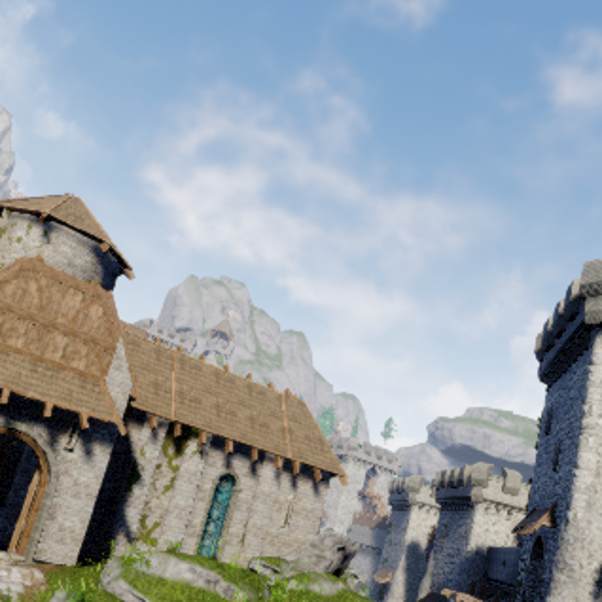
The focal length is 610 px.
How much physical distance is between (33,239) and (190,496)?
11867 millimetres

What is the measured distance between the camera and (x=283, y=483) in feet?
89.1

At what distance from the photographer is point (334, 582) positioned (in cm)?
2301

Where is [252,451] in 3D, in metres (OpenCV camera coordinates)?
(-2.16, 6.83, 26.14)

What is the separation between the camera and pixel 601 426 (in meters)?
27.1

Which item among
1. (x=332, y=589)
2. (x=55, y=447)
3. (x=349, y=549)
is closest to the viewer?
(x=55, y=447)

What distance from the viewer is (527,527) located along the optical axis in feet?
101

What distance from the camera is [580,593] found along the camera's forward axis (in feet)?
78.8

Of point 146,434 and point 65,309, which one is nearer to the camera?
point 65,309

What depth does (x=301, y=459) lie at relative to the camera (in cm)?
2748

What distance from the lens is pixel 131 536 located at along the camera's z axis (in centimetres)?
2258

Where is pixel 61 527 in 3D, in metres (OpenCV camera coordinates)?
(-7.78, 7.42, 18.64)

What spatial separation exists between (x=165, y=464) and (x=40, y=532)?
21.7 feet

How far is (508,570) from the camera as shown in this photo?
42710 mm

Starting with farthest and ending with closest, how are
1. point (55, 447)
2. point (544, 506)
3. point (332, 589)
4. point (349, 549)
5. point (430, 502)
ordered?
point (430, 502), point (544, 506), point (349, 549), point (332, 589), point (55, 447)

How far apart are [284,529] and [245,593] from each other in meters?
11.4

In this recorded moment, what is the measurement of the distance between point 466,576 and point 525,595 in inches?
811

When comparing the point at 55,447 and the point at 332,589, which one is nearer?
the point at 55,447

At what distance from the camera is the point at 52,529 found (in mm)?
18506

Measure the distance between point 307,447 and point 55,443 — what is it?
12.6 m

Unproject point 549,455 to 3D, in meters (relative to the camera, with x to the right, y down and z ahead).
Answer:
(13.51, 8.59, 32.38)

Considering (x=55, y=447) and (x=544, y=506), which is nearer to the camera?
(x=55, y=447)

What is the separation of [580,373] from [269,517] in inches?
661
